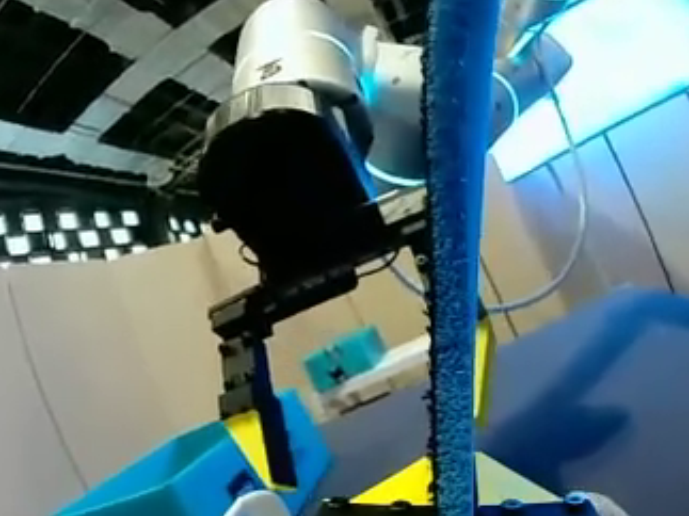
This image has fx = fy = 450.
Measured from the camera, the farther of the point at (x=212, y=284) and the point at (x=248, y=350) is the point at (x=212, y=284).
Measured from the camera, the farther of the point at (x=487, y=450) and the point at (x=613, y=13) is the point at (x=613, y=13).
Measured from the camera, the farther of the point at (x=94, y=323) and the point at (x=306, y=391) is the point at (x=306, y=391).
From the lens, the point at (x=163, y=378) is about 2.42 m away.
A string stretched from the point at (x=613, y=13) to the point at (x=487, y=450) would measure 1.47 m.
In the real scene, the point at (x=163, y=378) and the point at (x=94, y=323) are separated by 0.51 m, point to point.
